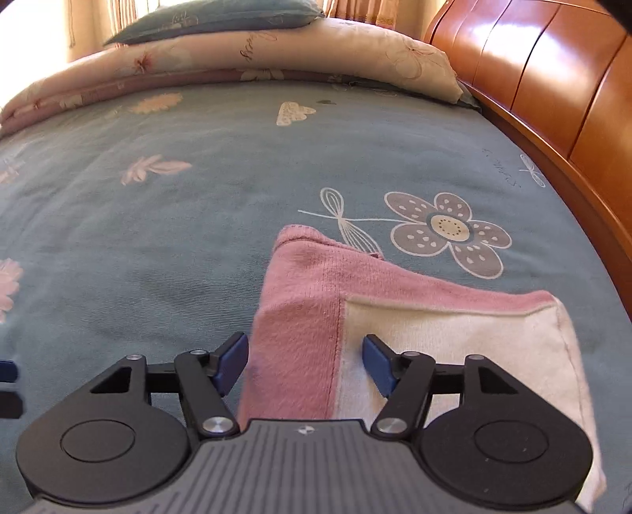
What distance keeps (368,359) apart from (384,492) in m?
0.09

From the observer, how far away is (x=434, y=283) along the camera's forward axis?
0.650 feet

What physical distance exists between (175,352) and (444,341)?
183mm

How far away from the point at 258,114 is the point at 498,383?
558mm

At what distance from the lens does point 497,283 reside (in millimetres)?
246

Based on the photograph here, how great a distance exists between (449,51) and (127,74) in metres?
1.17

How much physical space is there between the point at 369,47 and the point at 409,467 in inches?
33.62

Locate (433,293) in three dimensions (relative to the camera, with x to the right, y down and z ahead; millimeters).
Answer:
(86, 14, 188)

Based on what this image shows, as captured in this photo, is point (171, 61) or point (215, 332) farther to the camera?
point (171, 61)

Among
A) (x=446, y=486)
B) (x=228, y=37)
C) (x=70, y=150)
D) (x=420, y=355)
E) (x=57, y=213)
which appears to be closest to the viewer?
(x=446, y=486)

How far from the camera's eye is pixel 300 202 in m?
0.32

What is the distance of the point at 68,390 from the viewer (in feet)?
0.54

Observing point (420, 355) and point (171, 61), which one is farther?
point (171, 61)

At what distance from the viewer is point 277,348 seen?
0.15 metres

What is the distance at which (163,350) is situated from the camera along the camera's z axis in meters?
0.20

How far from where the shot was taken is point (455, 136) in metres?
0.49

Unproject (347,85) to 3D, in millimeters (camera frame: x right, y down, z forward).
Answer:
(111, -502, 676)

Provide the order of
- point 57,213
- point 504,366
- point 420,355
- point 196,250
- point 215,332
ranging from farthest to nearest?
1. point 57,213
2. point 196,250
3. point 215,332
4. point 504,366
5. point 420,355

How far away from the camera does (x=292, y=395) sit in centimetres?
13.6

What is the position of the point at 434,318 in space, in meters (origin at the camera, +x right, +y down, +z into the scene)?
(0.079, 0.029, 0.169)

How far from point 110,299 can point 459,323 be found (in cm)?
27.8

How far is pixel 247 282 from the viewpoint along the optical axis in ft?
0.79

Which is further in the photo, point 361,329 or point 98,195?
point 98,195
